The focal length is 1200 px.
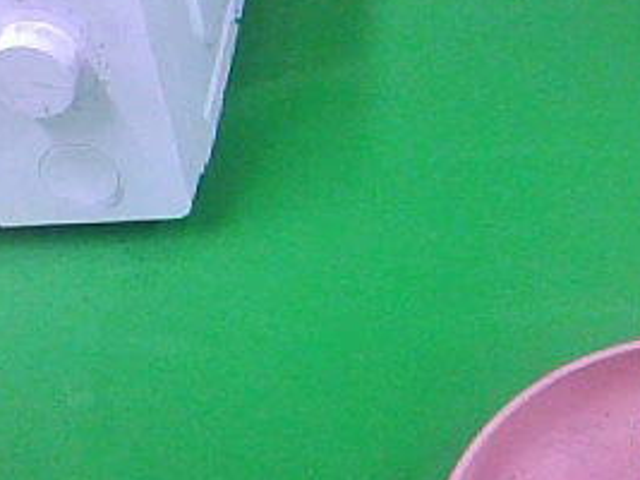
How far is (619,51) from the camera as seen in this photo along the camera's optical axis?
60.1cm

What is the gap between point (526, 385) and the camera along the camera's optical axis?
18.23 inches

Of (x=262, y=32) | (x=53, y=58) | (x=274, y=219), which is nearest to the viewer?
(x=53, y=58)

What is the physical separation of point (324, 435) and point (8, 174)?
0.605 feet

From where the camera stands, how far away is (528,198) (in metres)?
0.537

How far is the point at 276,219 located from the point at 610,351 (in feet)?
0.576

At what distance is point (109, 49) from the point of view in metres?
0.478

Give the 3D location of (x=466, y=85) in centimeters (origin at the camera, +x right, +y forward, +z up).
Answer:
(7.3, 60.1, 7.8)

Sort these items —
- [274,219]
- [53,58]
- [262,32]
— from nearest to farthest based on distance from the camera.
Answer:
[53,58], [274,219], [262,32]

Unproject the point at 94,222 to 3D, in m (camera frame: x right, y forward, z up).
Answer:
(-0.102, 0.544, 0.008)

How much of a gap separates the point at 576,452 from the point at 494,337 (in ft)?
0.213

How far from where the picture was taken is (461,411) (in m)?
0.459

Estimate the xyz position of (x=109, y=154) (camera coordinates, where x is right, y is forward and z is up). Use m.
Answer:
(-0.091, 0.516, 0.037)

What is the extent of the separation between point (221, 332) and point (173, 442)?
5.7 cm

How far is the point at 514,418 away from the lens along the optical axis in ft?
1.394

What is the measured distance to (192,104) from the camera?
21.15 inches

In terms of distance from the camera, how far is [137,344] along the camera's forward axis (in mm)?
513

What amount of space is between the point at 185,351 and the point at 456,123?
0.178 meters

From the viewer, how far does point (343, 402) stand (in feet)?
1.550

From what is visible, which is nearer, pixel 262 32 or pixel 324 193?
pixel 324 193

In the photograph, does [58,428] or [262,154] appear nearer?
[58,428]

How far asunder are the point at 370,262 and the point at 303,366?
0.201 ft
